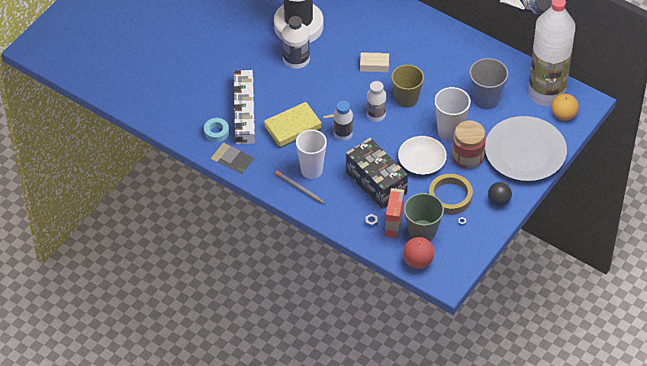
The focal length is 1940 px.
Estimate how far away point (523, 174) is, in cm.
435.7
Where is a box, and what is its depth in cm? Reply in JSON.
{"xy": [375, 171], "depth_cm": 428.7}
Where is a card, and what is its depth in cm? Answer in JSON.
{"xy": [233, 158], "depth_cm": 440.4}
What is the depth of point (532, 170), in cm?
437.3
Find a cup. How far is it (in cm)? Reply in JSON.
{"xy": [450, 110], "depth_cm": 443.0}
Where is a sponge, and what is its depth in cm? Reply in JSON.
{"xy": [291, 124], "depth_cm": 442.7}
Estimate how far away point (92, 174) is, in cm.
529.2
